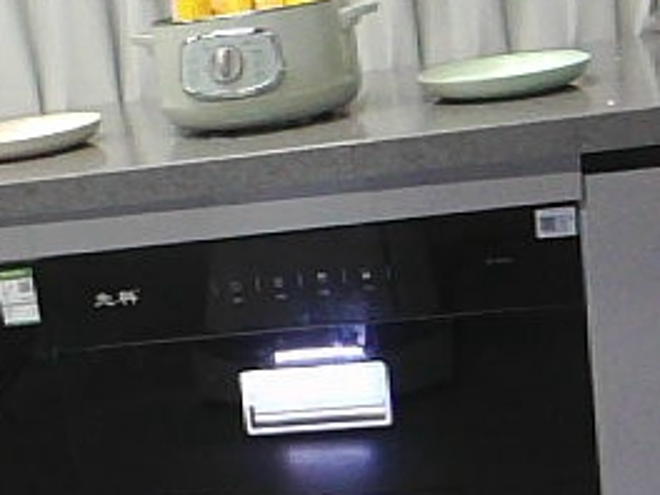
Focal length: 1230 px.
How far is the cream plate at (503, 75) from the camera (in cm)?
135.1
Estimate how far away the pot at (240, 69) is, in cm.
143.0
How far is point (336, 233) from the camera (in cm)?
131.3
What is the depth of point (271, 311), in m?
1.35
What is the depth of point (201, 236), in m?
1.34
